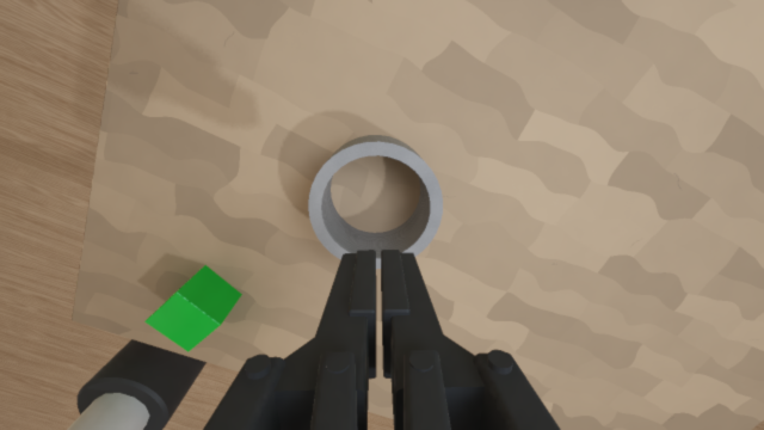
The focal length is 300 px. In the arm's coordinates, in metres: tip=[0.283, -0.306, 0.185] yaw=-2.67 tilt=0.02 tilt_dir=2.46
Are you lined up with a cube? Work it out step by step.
Cube: at (195, 308)
Where the gripper would land: (376, 180)
Gap right in the image ≈ -0.145 m
Gap up in the image ≈ -0.092 m
Image right, in the arm's axes = (cos(yaw), sin(yaw)) = (cos(-2.67), sin(-2.67)) = (-0.891, -0.454)
Image up, in the arm's axes = (-sin(yaw), cos(yaw)) = (0.454, -0.891)
Move = gap right × image right + gap up × image up = -0.145 × (-0.891, -0.454) + (-0.092) × (0.454, -0.891) = (0.087, 0.148) m
New position = tip + move = (0.283, -0.306) + (0.087, 0.148) = (0.370, -0.158) m
Length of the move = √(0.087² + 0.148²) = 0.172 m
Lined up (within 0.02 m)? 0.172 ≥ 0.02, so no
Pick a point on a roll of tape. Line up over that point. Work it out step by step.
Roll of tape: at (395, 238)
Where the gripper would land: (376, 180)
Gap right in the image ≈ 0.016 m
Gap up in the image ≈ -0.043 m
Image right, in the arm's axes = (cos(yaw), sin(yaw)) = (cos(-2.67), sin(-2.67)) = (-0.891, -0.454)
Image up, in the arm's axes = (-sin(yaw), cos(yaw)) = (0.454, -0.891)
Move = gap right × image right + gap up × image up = 0.016 × (-0.891, -0.454) + (-0.043) × (0.454, -0.891) = (-0.034, 0.031) m
New position = tip + move = (0.283, -0.306) + (-0.034, 0.031) = (0.249, -0.275) m
Length of the move = √((-0.034)² + 0.031²) = 0.046 m
Lined up before moving (within 0.02 m)? 0.046 ≥ 0.02, so no
